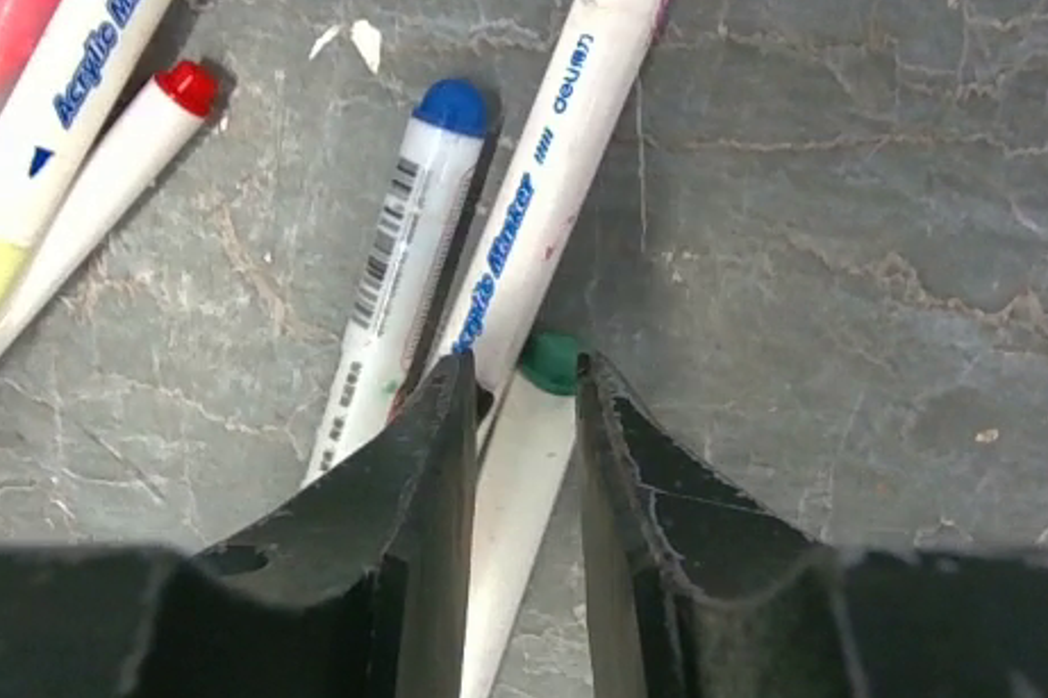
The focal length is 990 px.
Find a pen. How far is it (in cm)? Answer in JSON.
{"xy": [444, 137], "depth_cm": 14.8}
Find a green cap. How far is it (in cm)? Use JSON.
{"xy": [551, 353], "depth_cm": 16.2}
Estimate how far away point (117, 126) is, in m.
0.150
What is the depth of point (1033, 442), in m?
0.167
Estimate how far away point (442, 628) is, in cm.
9.0
